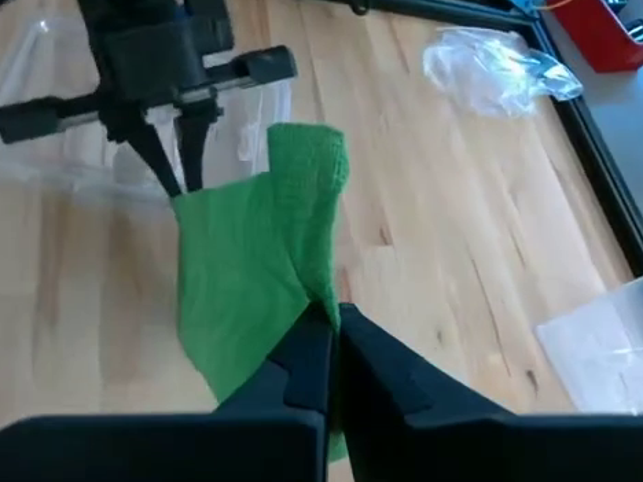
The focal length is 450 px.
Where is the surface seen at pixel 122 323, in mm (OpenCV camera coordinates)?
(-147, 61, 321)

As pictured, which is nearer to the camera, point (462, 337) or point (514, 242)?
point (462, 337)

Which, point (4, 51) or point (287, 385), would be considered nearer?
point (287, 385)

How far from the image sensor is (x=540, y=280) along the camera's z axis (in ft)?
1.605

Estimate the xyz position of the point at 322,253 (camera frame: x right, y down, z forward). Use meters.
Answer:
(0.000, 0.003, 0.106)

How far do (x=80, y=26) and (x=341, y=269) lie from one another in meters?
0.342

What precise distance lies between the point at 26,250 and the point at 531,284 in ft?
1.542

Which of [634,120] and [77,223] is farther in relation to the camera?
[634,120]

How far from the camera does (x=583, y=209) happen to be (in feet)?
1.848

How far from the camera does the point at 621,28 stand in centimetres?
226.1

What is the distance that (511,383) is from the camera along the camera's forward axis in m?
0.422

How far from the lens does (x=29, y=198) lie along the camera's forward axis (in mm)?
333

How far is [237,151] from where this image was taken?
41.9 cm

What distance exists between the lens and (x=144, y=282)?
0.339m

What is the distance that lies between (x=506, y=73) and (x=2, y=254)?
0.612m

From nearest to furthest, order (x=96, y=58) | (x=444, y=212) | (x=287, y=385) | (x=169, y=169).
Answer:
(x=287, y=385) → (x=96, y=58) → (x=169, y=169) → (x=444, y=212)

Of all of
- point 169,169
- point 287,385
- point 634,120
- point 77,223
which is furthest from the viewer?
point 634,120

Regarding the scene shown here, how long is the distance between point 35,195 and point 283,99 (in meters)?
0.253

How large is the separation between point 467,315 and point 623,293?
0.218m

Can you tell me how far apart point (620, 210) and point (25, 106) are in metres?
0.626

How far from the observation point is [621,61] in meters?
2.332

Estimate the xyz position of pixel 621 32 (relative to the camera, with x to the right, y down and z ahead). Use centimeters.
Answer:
(145.0, -101.3, 226.2)

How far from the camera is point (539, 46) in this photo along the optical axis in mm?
671
